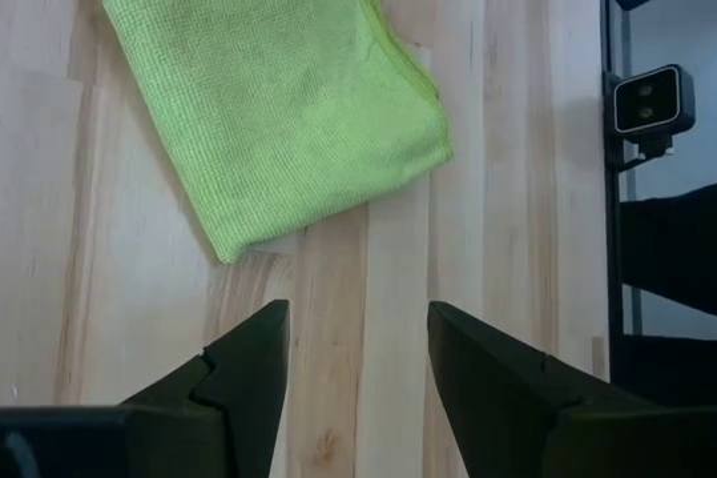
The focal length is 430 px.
The gap between the jaw tips and the green towel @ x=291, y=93 is about 14.9 centimeters.
